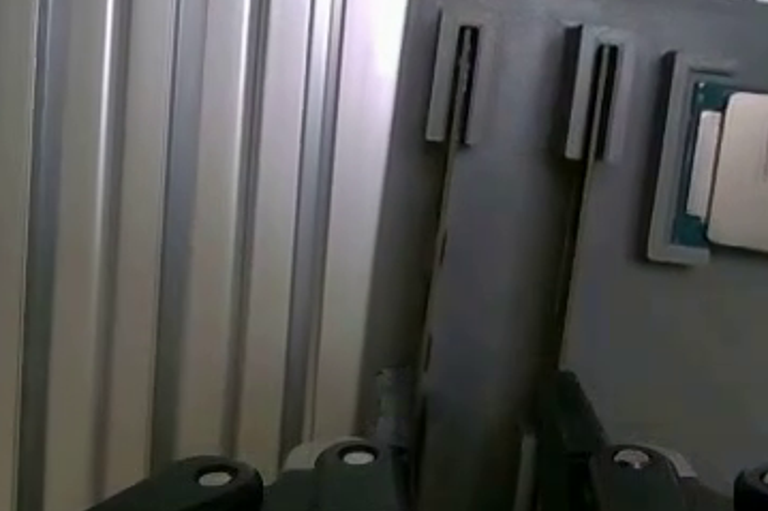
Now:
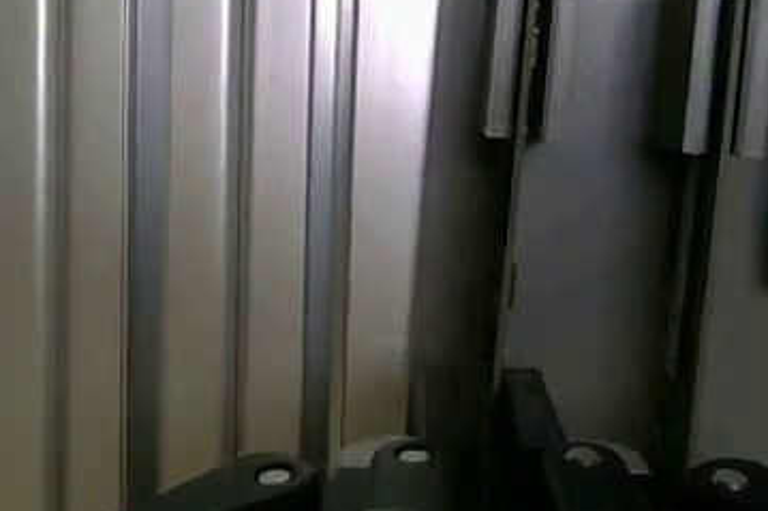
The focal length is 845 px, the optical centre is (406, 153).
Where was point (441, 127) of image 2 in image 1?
[399, 131]
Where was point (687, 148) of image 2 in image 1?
[569, 155]
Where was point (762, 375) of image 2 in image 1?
[629, 325]
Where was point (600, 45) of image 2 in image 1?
[518, 76]
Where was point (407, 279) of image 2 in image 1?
[370, 241]
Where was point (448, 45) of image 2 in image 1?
[406, 71]
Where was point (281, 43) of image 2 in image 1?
[284, 64]
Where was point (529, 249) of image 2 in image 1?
[460, 223]
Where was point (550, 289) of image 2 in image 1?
[474, 254]
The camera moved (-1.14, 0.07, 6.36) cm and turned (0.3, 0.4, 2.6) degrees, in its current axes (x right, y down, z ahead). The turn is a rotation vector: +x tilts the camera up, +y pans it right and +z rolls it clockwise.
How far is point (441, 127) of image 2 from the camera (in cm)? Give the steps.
Same point in image 1: (399, 131)
Lens distortion: small
Corrected for the turn = (399, 131) rotated by (-0.3, -0.4, -2.6) degrees = (392, 136)
Disparity in x = 392 - 441 = -49 px
Pixels from centre = 392 - 406 = -14 px
Depth = (focal length * move right - pixels from centre * move ahead) / disparity = (845 * (-1.14) - (-14) * 6.36) / (-49) = (-963.3 - (-89.04)) / (-49) = -874.26 / (-49) = 17.8 cm
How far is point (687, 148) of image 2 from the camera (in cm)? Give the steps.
Same point in image 1: (569, 155)
Lens distortion: small
Corrected for the turn = (569, 155) rotated by (-0.3, -0.4, -2.6) degrees = (563, 152)
Disparity in x = 563 - 687 = -124 px
Pixels from centre = 563 - 406 = 157 px
Depth = (focal length * move right - pixels from centre * move ahead) / disparity = (845 * (-1.14) - 157 * 6.36) / (-124) = (-963.3 - 998.52) / (-124) = -1961.82 / (-124) = 15.8 cm
